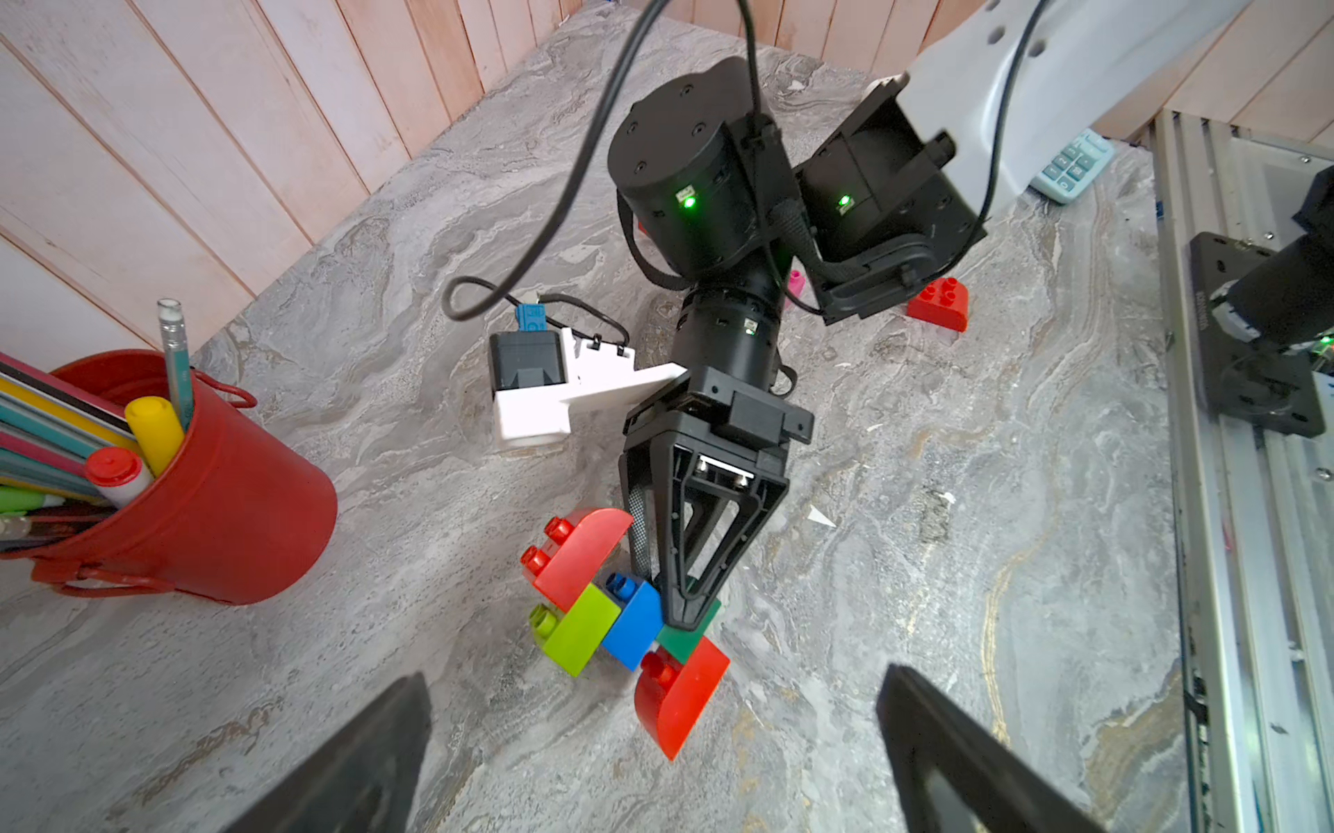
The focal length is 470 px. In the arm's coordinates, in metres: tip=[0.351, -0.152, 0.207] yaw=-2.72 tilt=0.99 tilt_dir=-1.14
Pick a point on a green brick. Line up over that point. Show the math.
Green brick: pixel (685, 641)
Spot straight below the gripper: (659, 703)
Offset right in the image ≈ 0.013 m
Offset up in the image ≈ 0.024 m
Image right, in the arm's axes = (cos(yaw), sin(yaw)) = (cos(-2.72), sin(-2.72)) = (-0.912, -0.409)
Image up, in the arm's axes = (-sin(yaw), cos(yaw)) = (0.409, -0.912)
Move = offset right × image right + offset up × image up = 0.013 × (-0.912, -0.409) + 0.024 × (0.409, -0.912) = (-0.002, -0.027) m
Goal = tip + move = (0.351, -0.152) + (-0.002, -0.027) = (0.349, -0.179) m
Distance to move = √((-0.002)² + (-0.027)²) = 0.027 m
Already lined up (within 0.02 m)? 0.027 ≥ 0.02, so no
